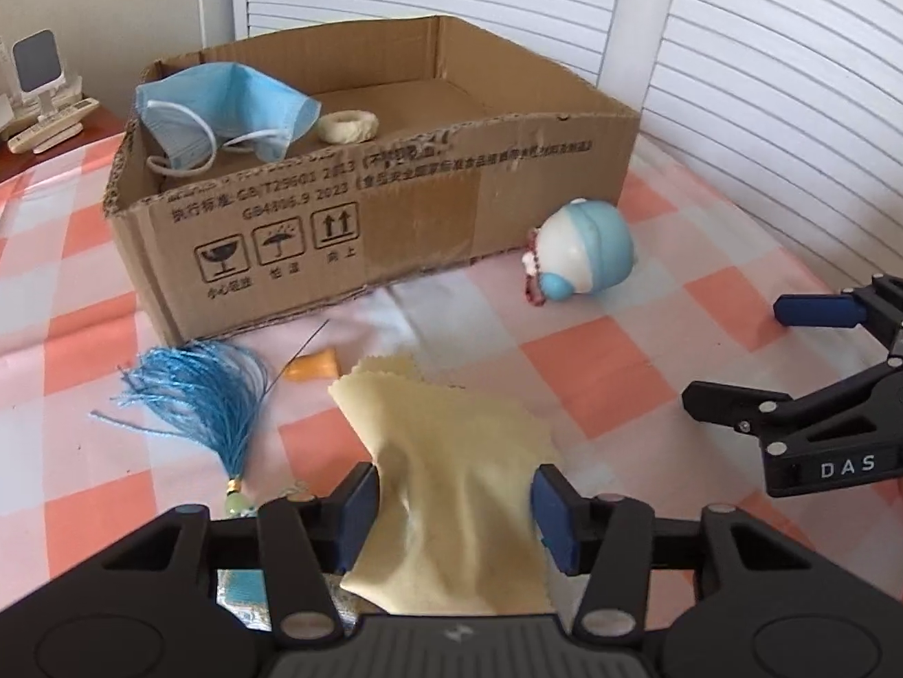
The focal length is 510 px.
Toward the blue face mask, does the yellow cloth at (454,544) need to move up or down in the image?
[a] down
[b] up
[b]

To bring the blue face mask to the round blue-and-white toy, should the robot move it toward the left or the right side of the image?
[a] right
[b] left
[a]

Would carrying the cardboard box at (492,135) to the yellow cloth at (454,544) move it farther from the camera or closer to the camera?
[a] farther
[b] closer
[b]

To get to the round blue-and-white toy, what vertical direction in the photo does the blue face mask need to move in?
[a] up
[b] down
[b]

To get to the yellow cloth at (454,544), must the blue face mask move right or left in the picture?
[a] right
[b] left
[a]

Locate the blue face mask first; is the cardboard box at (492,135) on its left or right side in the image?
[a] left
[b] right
[b]

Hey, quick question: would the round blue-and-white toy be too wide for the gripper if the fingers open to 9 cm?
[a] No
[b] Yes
[a]

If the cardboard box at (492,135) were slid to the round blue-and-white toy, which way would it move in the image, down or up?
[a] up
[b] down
[b]

